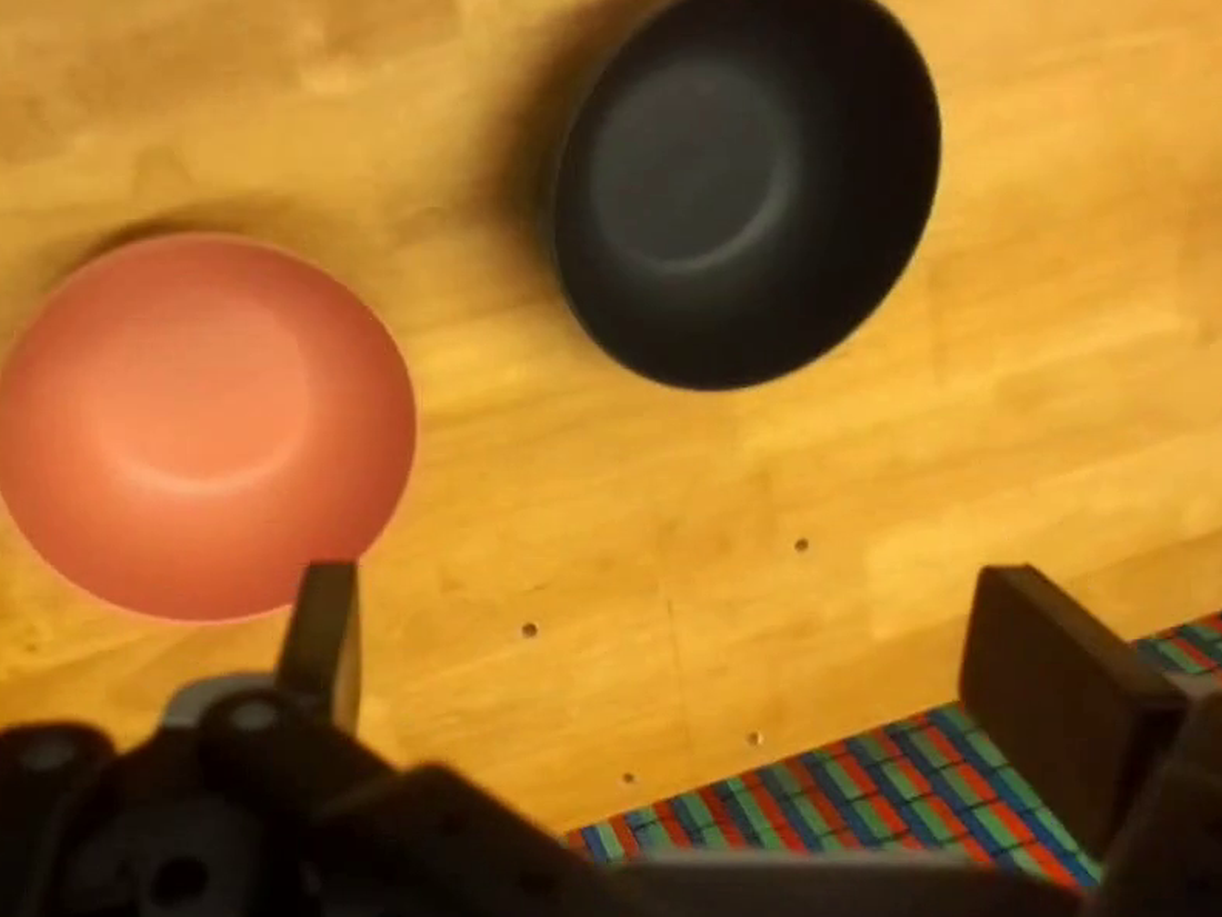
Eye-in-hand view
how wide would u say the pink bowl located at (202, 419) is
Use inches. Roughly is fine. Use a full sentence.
The pink bowl located at (202, 419) has a width of 7 in.

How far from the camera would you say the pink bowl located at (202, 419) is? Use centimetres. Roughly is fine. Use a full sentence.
The pink bowl located at (202, 419) sits 51 cm from the camera.

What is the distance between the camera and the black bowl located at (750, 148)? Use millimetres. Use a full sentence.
Measured from the camera, the black bowl located at (750, 148) is 516 mm away.

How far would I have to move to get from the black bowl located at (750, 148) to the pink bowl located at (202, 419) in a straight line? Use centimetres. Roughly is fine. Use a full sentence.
Going straight from the black bowl located at (750, 148) to the pink bowl located at (202, 419) covers 28 cm.

